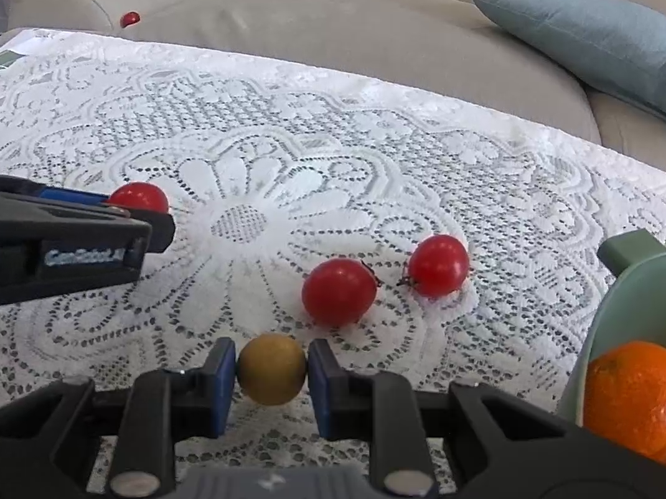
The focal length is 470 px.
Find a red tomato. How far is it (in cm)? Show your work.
Position in the image: (340, 287)
Edge pixels: (313, 318), (365, 265)
Span in pixels = sqrt((365 - 313)**2 + (318 - 265)**2) = 74 px
True span ~ 3.3 cm
Distance = focal length * true span / span in pixels = 470 * 3.3 / 74 = 21.0 cm
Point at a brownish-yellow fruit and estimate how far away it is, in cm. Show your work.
Position in the image: (271, 363)
Edge pixels: (272, 333), (272, 405)
Span in pixels = 405 - 333 = 72 px
True span ~ 2.3 cm
Distance = focal length * true span / span in pixels = 470 * 2.3 / 72 = 15.0 cm
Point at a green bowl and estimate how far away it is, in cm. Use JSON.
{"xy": [647, 304], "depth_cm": 12.6}
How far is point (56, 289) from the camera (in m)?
0.10
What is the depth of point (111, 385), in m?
0.18
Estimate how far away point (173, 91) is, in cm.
42.0
